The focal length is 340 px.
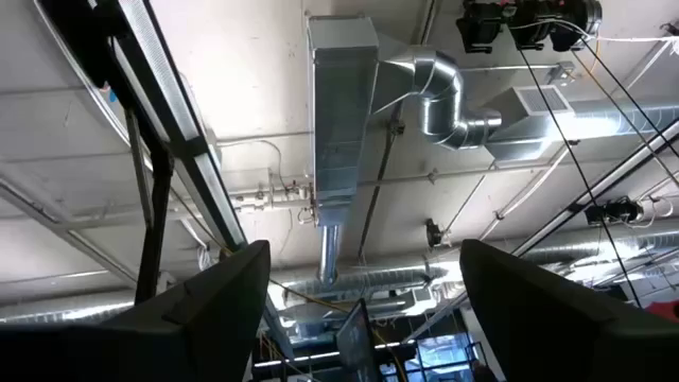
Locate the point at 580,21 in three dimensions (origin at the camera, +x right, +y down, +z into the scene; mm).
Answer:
(1301, -910, 1819)

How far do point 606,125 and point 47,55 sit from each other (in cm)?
329.8

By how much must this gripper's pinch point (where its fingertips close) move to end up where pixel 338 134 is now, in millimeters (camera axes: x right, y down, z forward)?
(-3, -345, 1839)

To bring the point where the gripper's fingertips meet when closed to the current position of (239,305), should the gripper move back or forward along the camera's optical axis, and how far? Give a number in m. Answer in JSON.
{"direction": "back", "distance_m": 0.028}

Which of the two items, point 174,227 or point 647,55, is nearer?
point 647,55

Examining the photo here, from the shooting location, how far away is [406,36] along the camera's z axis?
1.863 metres

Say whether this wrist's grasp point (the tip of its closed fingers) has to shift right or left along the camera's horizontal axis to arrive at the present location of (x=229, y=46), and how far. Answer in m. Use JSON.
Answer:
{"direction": "left", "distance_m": 0.548}

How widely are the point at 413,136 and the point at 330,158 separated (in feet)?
2.620

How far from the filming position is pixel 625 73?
7.425 ft

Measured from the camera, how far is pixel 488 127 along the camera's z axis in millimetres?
2222

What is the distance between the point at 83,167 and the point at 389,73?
205.3 centimetres

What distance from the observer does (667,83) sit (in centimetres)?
236.0

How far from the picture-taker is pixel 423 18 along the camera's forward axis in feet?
5.879

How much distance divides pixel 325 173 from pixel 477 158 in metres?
1.433

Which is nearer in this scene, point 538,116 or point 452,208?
point 538,116

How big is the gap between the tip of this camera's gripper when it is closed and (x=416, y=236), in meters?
3.879

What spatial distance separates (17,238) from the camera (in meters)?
2.772

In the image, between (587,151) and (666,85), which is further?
(587,151)

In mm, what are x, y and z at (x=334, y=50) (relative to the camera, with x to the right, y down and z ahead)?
(-13, -632, 1533)

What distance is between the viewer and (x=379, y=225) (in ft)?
11.667

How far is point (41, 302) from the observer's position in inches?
143.83

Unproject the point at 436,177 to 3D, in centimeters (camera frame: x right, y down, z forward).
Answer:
(86.1, -12.3, 299.1)

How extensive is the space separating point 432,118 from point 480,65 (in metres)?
0.449

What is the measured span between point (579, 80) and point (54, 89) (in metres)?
3.172

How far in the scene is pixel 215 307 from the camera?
0.231 ft

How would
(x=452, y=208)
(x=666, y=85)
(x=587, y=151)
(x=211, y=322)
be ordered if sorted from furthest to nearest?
(x=452, y=208) → (x=587, y=151) → (x=666, y=85) → (x=211, y=322)

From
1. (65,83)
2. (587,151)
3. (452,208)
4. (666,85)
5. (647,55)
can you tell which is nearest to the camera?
(65,83)
